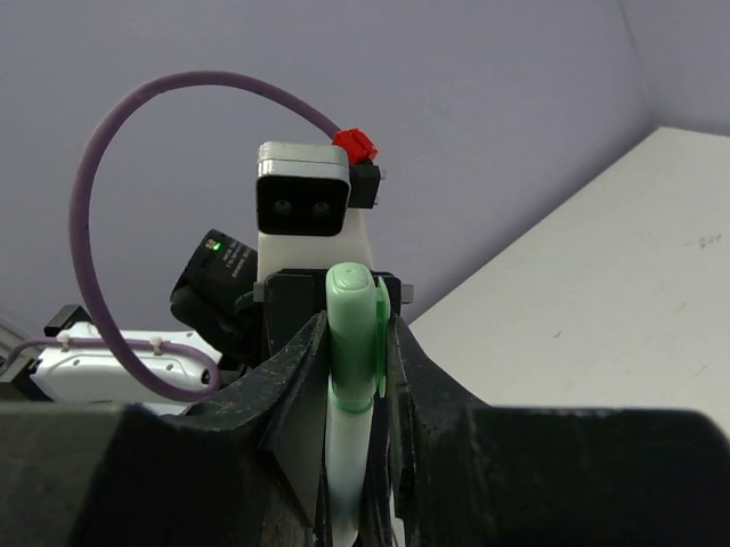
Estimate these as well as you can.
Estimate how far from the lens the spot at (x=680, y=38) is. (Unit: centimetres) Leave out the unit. 62.5
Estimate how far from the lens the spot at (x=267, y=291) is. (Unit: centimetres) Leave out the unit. 20.1
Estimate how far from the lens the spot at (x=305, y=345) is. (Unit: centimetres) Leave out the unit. 11.4
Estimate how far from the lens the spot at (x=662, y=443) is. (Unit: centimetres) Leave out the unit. 3.3
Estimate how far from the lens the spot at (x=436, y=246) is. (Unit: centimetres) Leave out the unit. 77.0
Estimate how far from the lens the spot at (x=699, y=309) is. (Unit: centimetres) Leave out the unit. 49.9
